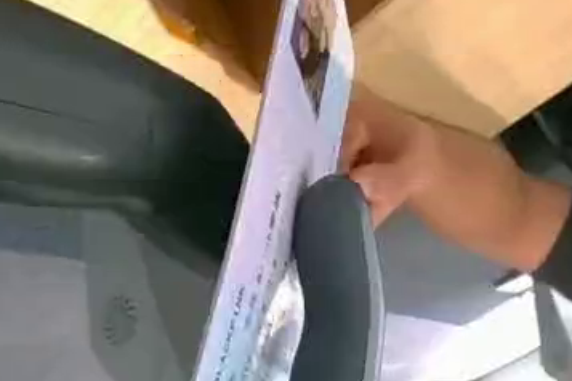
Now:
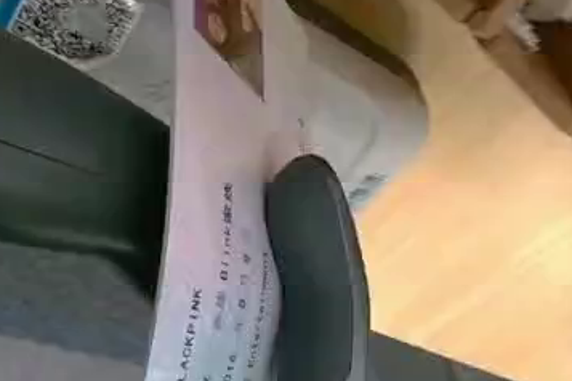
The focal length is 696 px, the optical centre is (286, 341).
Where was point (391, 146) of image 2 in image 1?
out of view
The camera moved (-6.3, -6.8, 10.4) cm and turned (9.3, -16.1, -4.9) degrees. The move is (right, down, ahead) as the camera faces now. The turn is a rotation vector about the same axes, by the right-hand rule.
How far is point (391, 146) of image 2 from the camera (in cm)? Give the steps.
Match in image 1: out of view, so can't triangulate
Depth by eye ≈ 18.8 cm
